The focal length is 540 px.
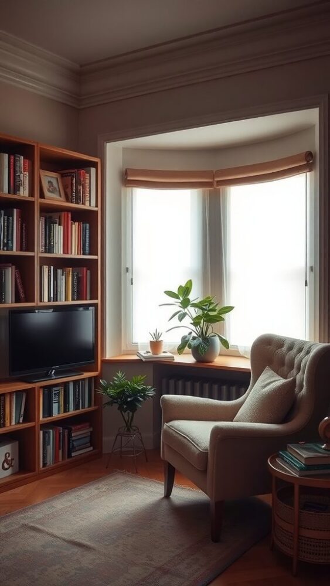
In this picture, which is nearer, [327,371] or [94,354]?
[327,371]

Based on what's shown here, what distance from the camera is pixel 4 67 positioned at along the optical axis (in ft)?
12.3

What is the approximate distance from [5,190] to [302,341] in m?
2.07

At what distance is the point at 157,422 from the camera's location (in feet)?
14.3

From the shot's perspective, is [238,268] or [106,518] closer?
[106,518]

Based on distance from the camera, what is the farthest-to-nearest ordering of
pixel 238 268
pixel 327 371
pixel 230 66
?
pixel 238 268
pixel 230 66
pixel 327 371

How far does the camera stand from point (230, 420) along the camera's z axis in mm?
3301

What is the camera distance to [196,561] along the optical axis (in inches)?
101

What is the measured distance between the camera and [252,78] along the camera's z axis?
3648 mm

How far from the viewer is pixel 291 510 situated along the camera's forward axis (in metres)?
2.52

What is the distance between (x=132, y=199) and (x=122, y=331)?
111 cm

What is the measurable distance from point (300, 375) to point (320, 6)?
85.9 inches

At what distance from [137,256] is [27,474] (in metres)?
1.91

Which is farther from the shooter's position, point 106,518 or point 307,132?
point 307,132

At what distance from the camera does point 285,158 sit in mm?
4020

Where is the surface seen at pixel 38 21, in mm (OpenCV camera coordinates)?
(-808, -1743, 3490)

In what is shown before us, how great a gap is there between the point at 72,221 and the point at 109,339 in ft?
3.22

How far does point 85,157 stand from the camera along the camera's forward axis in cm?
404

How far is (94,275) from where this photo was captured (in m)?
4.17

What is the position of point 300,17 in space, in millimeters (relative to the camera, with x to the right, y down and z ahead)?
(836, -1699, 3359)

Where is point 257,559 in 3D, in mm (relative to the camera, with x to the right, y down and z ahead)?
(439, 1274, 2596)

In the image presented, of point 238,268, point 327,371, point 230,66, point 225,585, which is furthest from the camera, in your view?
point 238,268

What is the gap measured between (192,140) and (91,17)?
3.86ft
